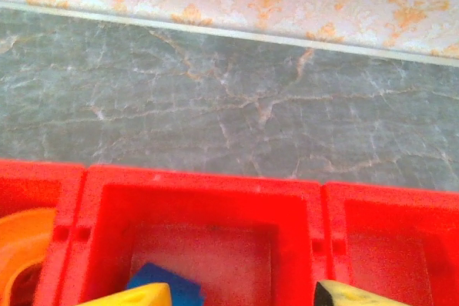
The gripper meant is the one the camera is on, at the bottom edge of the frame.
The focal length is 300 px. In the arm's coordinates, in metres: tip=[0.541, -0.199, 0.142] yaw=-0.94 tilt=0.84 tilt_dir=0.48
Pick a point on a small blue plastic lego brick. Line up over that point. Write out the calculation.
Small blue plastic lego brick: at (187, 300)
Spot straight below the gripper: (211, 302)
Error right in the picture ≈ -0.016 m
Error up in the picture ≈ 0.000 m
Picture right, in the arm's axes = (cos(yaw), sin(yaw)) = (cos(-0.94), sin(-0.94)) = (0.590, -0.808)
Picture up, in the arm's axes = (-sin(yaw), cos(yaw)) = (0.808, 0.590)
Move = error right * picture right + error up * picture up = -0.016 * (0.590, -0.808) + 0.000 * (0.808, 0.590) = (-0.009, 0.013) m
Goal = tip + move = (0.541, -0.199) + (-0.009, 0.013) = (0.532, -0.186) m
Length of the move = sqrt((-0.009)^2 + 0.013^2) = 0.016 m
Lined up before moving (within 0.02 m)? 0.016 < 0.02, so yes
